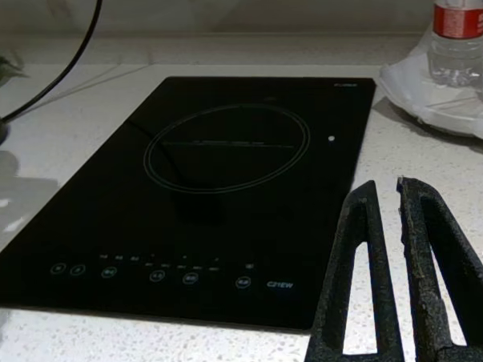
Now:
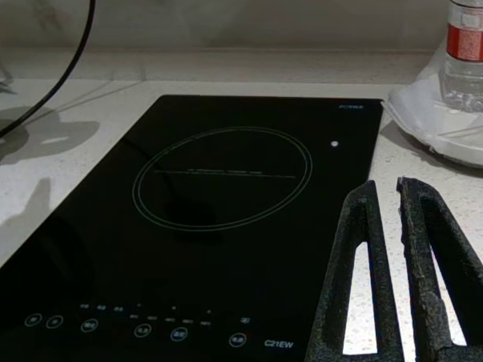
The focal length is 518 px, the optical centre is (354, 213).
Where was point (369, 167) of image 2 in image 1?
[362, 139]
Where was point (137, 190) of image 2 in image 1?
[147, 159]
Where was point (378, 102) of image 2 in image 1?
[371, 81]
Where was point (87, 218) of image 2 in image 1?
[102, 184]
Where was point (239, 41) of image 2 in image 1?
[240, 26]
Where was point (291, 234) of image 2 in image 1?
[290, 195]
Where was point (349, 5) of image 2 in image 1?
out of view
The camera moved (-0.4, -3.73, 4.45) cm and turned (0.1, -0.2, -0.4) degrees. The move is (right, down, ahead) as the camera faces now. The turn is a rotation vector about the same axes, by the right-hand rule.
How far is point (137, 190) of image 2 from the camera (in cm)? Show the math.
Same point in image 1: (147, 159)
Lens distortion: small
Corrected for the turn = (147, 159) rotated by (-0.1, 0.2, 0.4) degrees = (150, 159)
Parallax in y = 159 − 190 = -31 px
Pixels from centre = 159 − 213 = -54 px
Depth = (focal length × move down − pixels from centre × move ahead) / parallax = (518 × (-3.73) − (-54) × 4.45) / (-31) = (-1932.14 − (-240.3)) / (-31) = -1691.84 / (-31) = 54.6 cm
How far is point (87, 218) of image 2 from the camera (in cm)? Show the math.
Same point in image 1: (102, 184)
Lens distortion: small
Corrected for the turn = (102, 184) rotated by (-0.1, 0.2, 0.4) degrees = (104, 183)
Parallax in y = 183 − 218 = -35 px
Pixels from centre = 183 − 213 = -30 px
Depth = (focal length × move down − pixels from centre × move ahead) / parallax = (518 × (-3.73) − (-30) × 4.45) / (-35) = (-1932.14 − (-133.5)) / (-35) = -1798.64 / (-35) = 51.4 cm
